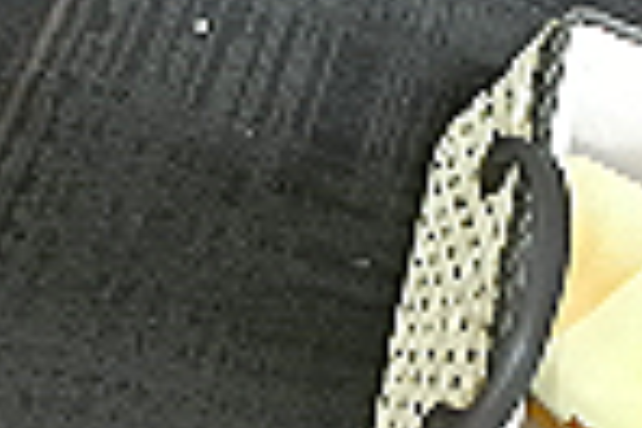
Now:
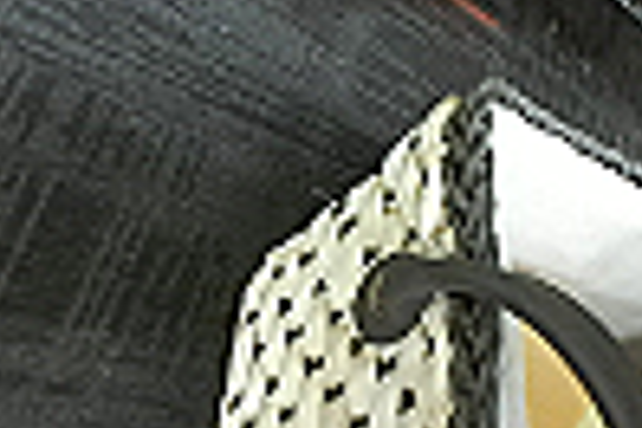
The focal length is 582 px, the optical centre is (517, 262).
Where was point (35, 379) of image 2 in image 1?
[343, 203]
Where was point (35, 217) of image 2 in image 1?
[331, 63]
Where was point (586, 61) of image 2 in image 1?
out of view
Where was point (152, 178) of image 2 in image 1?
[414, 31]
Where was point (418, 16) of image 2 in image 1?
out of view
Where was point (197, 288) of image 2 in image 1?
hidden
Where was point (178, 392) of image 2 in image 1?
hidden
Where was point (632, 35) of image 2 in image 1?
out of view
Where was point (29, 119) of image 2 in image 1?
out of view
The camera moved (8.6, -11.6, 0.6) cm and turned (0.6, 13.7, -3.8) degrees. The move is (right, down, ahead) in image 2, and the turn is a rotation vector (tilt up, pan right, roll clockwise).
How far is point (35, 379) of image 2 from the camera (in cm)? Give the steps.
In image 1: (343, 203)
Lens distortion: small
Corrected for the turn = (343, 203) rotated by (-0.6, -13.7, 3.8) degrees = (182, 185)
Disparity in y = 185 - 379 = -194 px
Pixels from centre = 185 - 262 = -77 px
Depth = (focal length * move down - pixels from centre * move ahead) / disparity = (582 * (-11.6) - (-77) * 0.6) / (-194) = (-6751.2 - (-46.2)) / (-194) = -6705 / (-194) = 34.6 cm
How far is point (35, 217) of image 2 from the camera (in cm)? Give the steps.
In image 1: (331, 63)
Lens distortion: small
Corrected for the turn = (331, 63) rotated by (-0.6, -13.7, 3.8) degrees = (178, 30)
Disparity in y = 30 - 217 = -187 px
Pixels from centre = 30 - 262 = -232 px
Depth = (focal length * move down - pixels from centre * move ahead) / disparity = (582 * (-11.6) - (-232) * 0.6) / (-187) = (-6751.2 - (-139.2)) / (-187) = -6612 / (-187) = 35.4 cm
